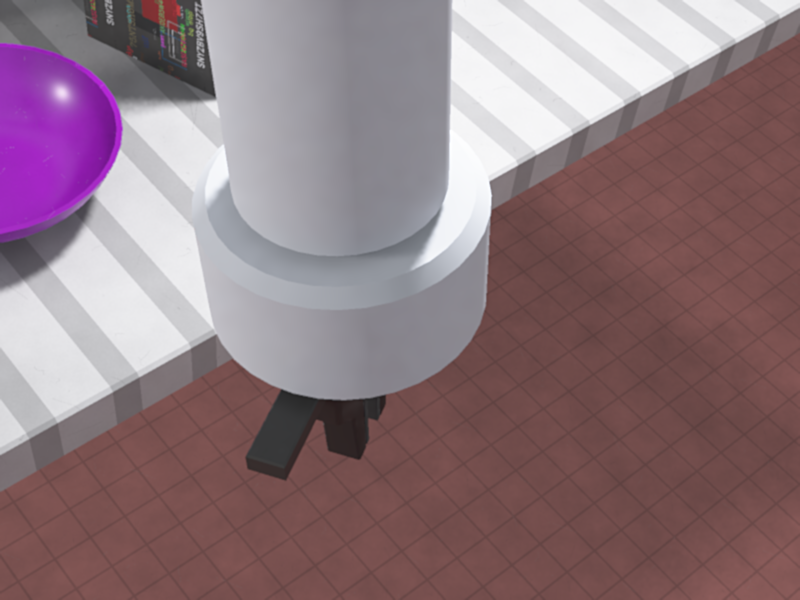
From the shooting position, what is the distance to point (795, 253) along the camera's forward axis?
1794mm

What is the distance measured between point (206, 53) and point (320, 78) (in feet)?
1.459

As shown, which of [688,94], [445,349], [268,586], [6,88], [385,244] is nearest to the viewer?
[385,244]

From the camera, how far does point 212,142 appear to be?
2.203ft

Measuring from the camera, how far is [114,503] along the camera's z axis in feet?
4.772

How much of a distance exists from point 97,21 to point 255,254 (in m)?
0.458

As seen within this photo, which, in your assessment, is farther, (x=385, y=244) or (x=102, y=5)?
(x=102, y=5)

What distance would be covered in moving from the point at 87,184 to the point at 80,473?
91.2cm

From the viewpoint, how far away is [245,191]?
0.278 m

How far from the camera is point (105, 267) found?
2.010 ft

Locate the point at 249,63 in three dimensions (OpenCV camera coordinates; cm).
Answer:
(-2.9, -4.5, 24.7)

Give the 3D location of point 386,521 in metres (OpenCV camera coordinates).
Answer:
(-0.015, 0.251, 1.472)

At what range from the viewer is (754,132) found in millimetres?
1943

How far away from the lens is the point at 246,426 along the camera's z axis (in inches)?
60.41

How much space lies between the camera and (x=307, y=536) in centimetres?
145.1

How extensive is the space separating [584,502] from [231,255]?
1275 millimetres

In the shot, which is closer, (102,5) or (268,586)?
(102,5)

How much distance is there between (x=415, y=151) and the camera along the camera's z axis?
267mm

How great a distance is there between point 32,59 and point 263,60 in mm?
446

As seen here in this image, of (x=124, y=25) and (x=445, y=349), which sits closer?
(x=445, y=349)

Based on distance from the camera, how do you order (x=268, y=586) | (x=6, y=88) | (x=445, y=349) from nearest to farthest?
1. (x=445, y=349)
2. (x=6, y=88)
3. (x=268, y=586)

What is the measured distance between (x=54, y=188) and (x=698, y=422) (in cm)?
112.1

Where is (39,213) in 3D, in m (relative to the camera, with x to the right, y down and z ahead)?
(-0.173, -0.042, 0.625)
